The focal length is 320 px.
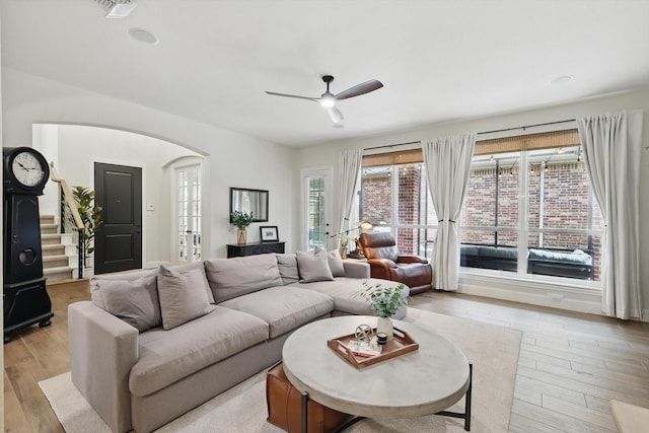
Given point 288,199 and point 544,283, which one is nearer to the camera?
point 544,283

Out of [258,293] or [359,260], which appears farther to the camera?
[359,260]

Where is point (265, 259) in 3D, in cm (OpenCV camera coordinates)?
(-66, 48, 355)

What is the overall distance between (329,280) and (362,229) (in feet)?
6.40

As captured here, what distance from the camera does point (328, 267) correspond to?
4012mm

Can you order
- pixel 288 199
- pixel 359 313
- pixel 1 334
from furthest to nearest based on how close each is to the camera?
pixel 288 199
pixel 359 313
pixel 1 334

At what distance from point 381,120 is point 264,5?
295 centimetres

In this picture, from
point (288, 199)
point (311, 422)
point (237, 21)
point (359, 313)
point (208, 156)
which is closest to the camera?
point (311, 422)

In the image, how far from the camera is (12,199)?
3.13m

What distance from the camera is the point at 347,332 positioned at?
90.7 inches

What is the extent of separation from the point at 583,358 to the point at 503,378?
0.98 meters

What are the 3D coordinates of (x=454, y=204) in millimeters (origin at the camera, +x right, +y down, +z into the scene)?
(2036, -190, 4949)

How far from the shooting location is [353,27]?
100 inches

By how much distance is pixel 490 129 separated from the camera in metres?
4.74

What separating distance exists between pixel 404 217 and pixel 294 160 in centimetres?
274

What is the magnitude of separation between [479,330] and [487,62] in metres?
2.77

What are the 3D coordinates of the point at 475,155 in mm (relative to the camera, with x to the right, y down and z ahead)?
(2352, -950, 4945)

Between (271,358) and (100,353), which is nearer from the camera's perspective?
(100,353)

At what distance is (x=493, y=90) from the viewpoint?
376 cm

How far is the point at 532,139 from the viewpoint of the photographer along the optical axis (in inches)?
176

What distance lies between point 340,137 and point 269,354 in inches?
174

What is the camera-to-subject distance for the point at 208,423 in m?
1.98

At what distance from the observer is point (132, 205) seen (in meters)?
6.76
